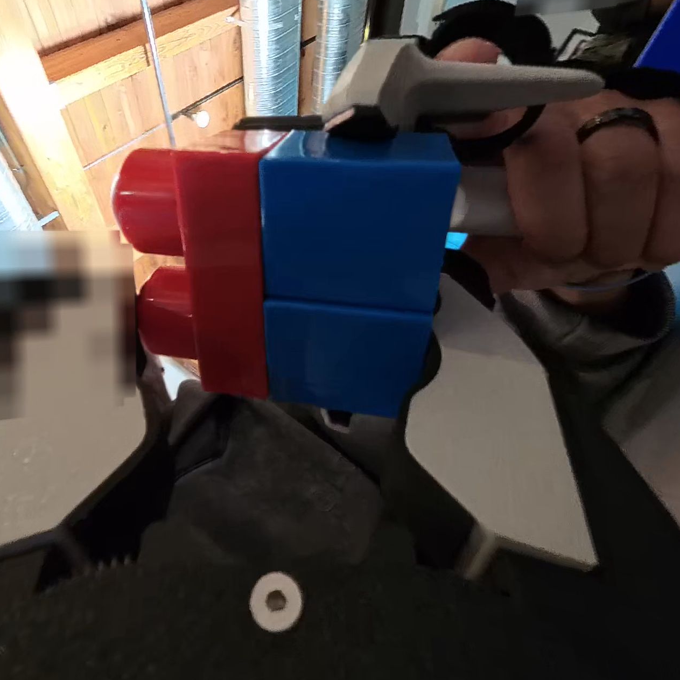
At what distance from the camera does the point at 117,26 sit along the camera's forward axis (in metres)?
2.349

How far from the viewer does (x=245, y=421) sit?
536 millimetres

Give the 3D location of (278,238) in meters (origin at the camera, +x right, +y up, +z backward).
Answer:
(-0.014, 0.022, -0.090)

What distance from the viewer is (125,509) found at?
0.065 metres

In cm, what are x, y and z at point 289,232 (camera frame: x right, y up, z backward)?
(-1.1, 2.3, -8.9)

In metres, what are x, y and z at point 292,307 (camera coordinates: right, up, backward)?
(-0.012, 0.008, -0.099)

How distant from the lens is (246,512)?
45.3cm

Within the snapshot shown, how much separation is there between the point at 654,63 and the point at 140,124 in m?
3.385

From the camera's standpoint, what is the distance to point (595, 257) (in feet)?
0.537

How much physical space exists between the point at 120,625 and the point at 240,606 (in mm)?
13

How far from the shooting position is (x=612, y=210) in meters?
0.150

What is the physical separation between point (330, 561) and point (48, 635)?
1.412 ft

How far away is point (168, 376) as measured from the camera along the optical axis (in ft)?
8.400

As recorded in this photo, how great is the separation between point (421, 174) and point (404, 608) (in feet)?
0.221

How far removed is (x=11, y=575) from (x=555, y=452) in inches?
3.20

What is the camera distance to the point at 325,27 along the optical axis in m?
3.188

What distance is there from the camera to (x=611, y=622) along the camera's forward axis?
0.195 ft
